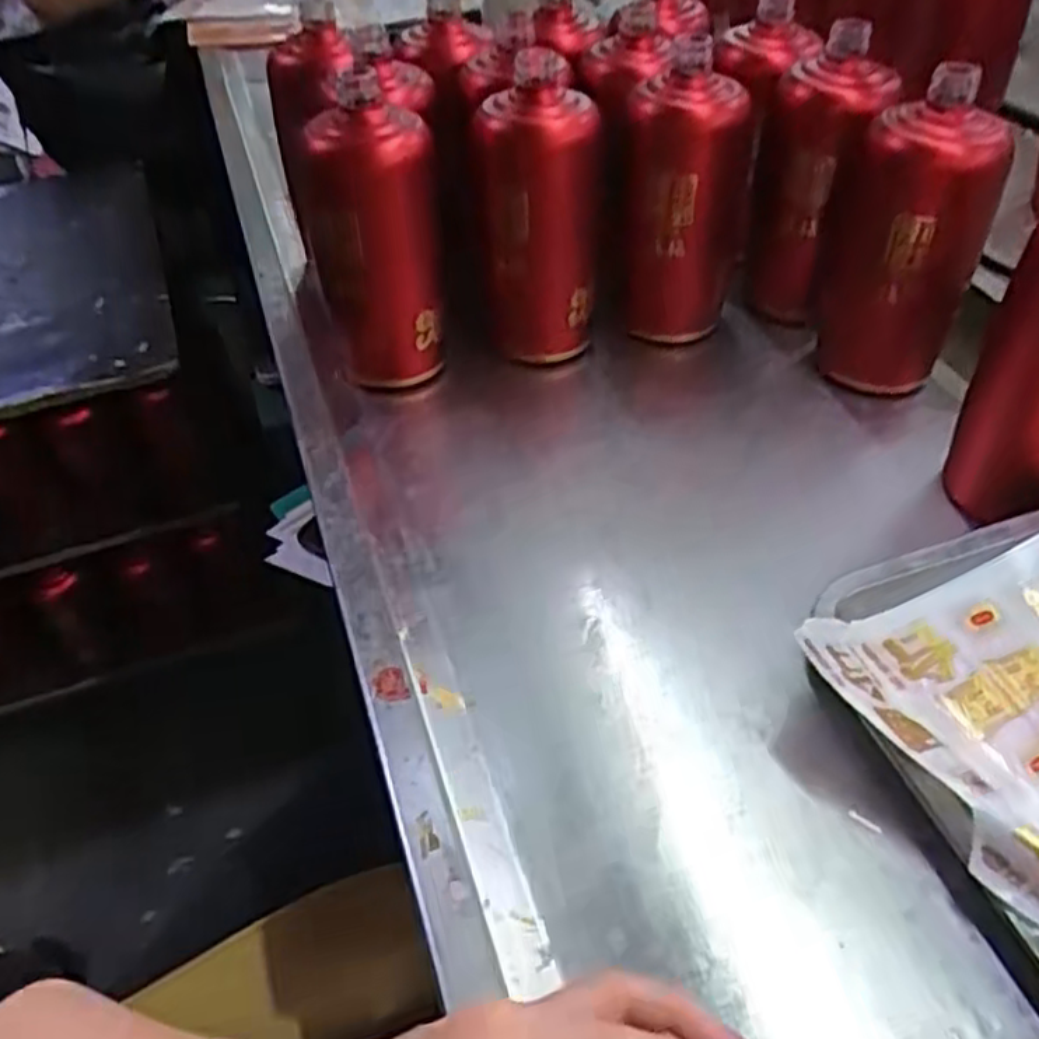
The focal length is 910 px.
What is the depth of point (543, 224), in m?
0.59
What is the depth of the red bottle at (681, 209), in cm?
61.5
